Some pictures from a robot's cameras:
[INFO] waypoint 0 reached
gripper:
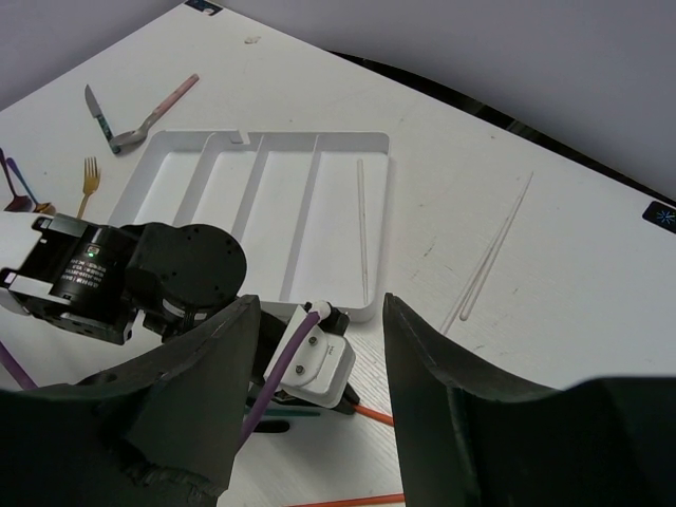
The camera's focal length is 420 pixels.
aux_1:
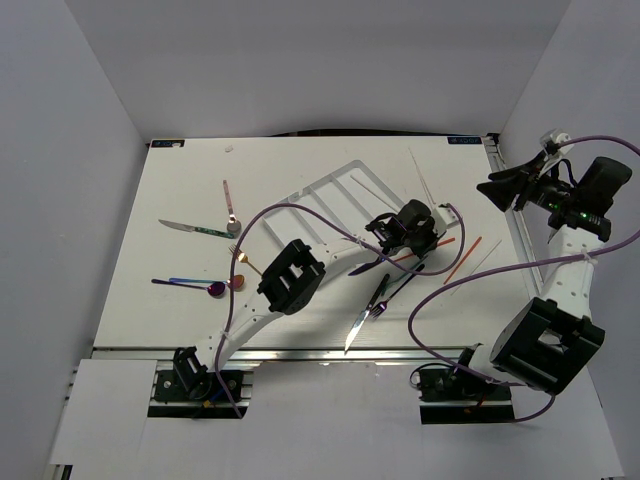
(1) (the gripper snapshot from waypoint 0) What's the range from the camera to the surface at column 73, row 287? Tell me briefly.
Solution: 27.4 centimetres.
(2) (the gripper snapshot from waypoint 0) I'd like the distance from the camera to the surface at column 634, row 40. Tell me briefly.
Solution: Roughly 43.8 centimetres.
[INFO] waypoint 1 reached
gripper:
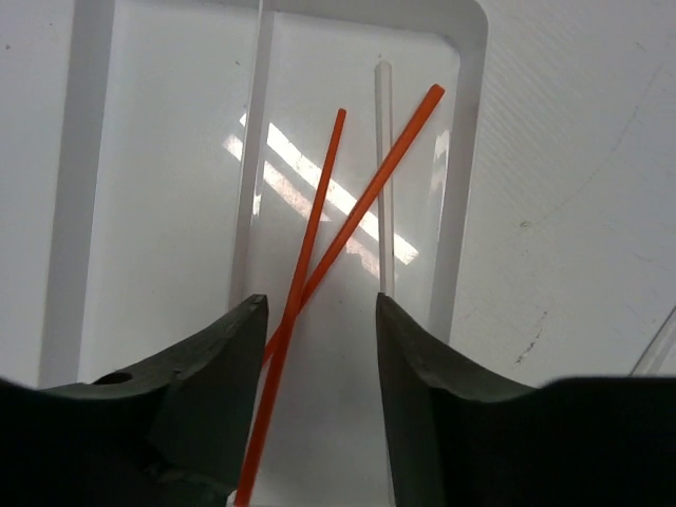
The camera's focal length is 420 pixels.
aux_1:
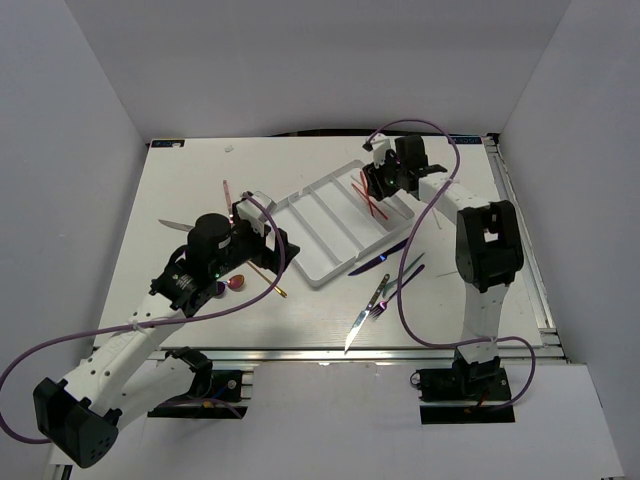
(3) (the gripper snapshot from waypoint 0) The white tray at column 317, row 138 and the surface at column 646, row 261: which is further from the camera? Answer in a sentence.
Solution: It would be the white tray at column 317, row 138.
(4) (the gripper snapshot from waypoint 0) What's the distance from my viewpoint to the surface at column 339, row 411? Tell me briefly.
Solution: About 40.0 centimetres.
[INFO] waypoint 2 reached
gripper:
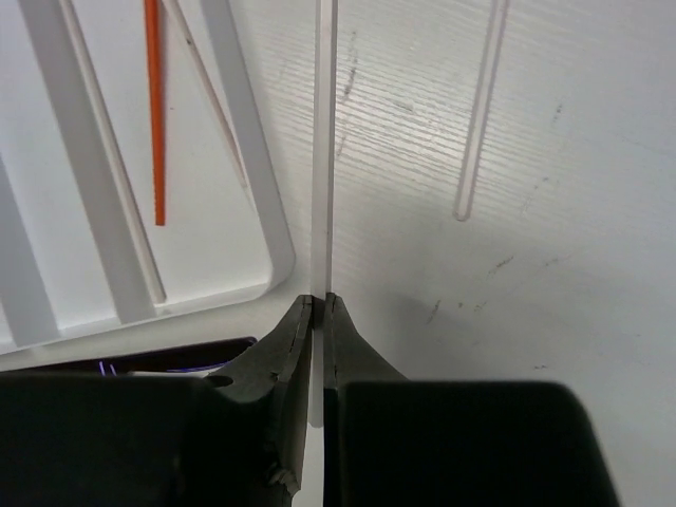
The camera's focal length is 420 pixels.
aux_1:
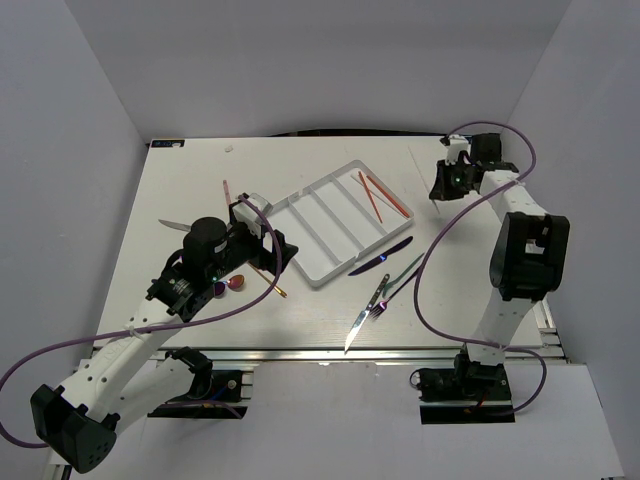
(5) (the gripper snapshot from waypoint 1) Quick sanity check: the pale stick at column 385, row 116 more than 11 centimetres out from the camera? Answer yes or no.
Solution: yes
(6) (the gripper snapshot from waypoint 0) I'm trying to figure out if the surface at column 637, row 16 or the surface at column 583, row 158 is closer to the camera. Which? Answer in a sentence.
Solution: The closer one is the surface at column 637, row 16.
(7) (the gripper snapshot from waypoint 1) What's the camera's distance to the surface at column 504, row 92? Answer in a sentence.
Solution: The surface at column 504, row 92 sits about 21.9 centimetres away.
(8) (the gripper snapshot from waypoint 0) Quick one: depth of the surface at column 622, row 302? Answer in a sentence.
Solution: Its depth is about 43.0 centimetres.
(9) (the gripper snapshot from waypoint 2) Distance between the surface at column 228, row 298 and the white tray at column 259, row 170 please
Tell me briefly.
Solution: Just about 7.8 centimetres.
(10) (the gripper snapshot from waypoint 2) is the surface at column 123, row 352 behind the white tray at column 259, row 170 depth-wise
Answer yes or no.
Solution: yes
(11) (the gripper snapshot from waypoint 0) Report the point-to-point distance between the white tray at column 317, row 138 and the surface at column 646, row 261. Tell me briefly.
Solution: About 42.8 centimetres.
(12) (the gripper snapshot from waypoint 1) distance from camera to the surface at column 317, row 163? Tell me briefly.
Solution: 21.3 centimetres, roughly.
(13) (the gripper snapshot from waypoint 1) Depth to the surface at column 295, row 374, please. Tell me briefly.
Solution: Around 21.8 centimetres.
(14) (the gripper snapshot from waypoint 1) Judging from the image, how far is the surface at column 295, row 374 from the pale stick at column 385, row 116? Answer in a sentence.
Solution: The distance is about 14.2 centimetres.
